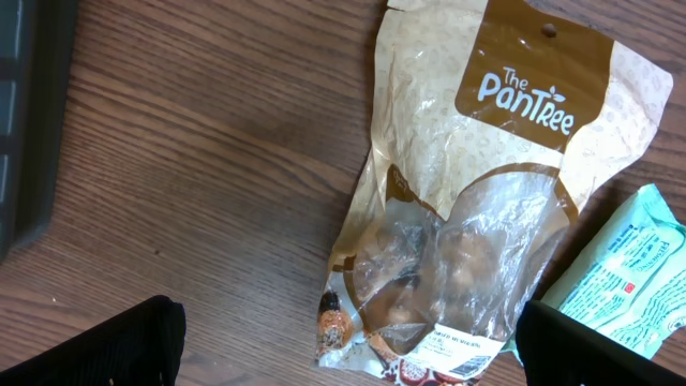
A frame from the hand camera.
**Question:** If this photo were placed immediately to the left of another photo, would the Pantree snack bag at (x=520, y=102) be closer to the join than to this photo's outer edge?
**Answer:** yes

**Question:** From the camera's view, which way, left or right, would the gripper need to slide to meet the teal packet at (x=617, y=291)?
**Answer:** right

